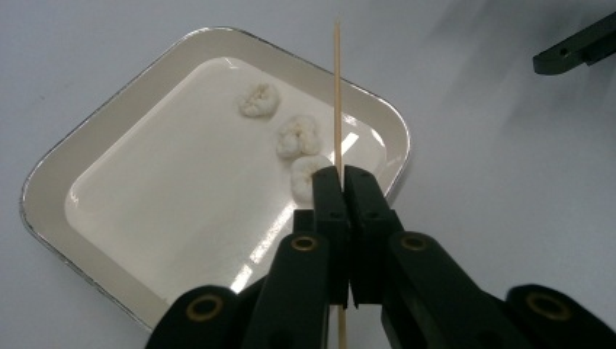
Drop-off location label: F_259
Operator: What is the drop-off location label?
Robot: The drop-off location label is F_259.
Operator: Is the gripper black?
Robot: Yes, the gripper is black.
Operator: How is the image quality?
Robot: Slightly soft and dim
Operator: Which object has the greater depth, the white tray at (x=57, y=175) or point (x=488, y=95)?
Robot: point (x=488, y=95)
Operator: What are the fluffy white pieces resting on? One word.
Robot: Tray
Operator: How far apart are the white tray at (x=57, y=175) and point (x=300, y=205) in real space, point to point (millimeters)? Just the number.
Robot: 122
